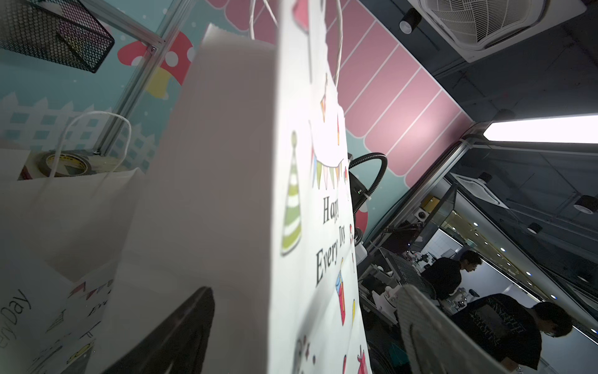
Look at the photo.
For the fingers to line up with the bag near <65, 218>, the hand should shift 36.3 centimeters to the left.
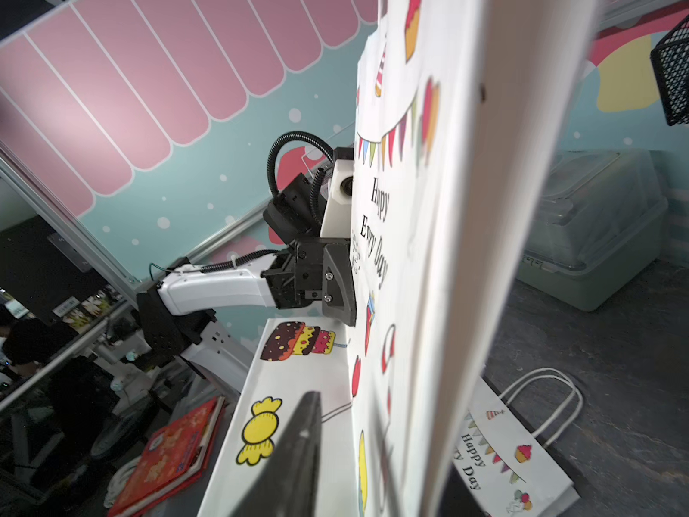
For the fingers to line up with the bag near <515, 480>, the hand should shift 21.2 centimeters to the right.
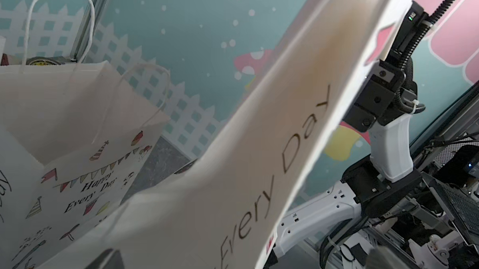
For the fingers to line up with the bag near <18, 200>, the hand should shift 22.1 centimeters to the left.
